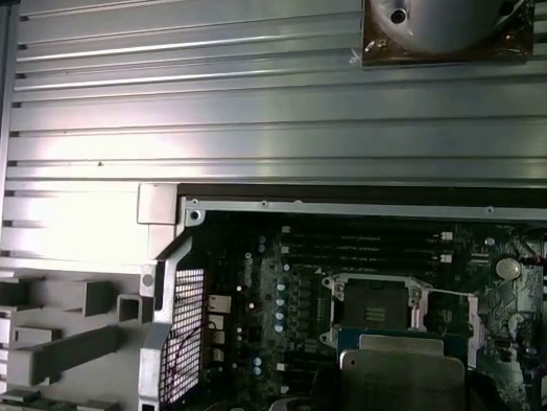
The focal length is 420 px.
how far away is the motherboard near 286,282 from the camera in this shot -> I'd estimate 40 centimetres.
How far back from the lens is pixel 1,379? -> Its depth is about 49 centimetres.
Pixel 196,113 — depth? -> About 46 centimetres from the camera.
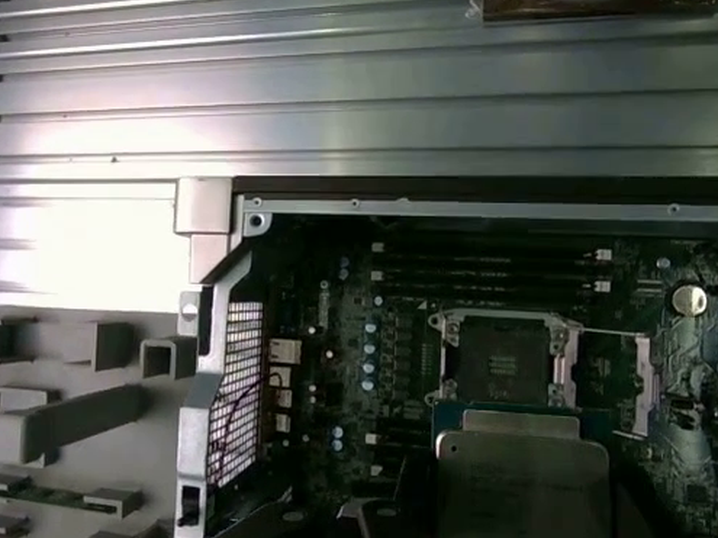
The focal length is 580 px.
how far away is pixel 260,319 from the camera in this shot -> I'd estimate 37 centimetres.
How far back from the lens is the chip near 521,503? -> Its depth is about 12 centimetres.
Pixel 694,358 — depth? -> About 37 centimetres from the camera.
